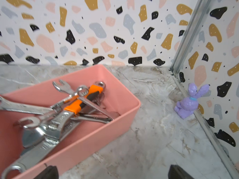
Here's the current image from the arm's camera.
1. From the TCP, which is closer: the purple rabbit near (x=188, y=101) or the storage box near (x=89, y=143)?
Looking at the purple rabbit near (x=188, y=101) and the storage box near (x=89, y=143), the one closer to the robot's fingers is the storage box.
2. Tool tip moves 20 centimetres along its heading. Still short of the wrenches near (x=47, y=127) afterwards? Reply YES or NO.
NO.
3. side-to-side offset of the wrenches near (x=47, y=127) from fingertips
The side-to-side move that centers the gripper on the wrenches near (x=47, y=127) is 11.5 centimetres left.
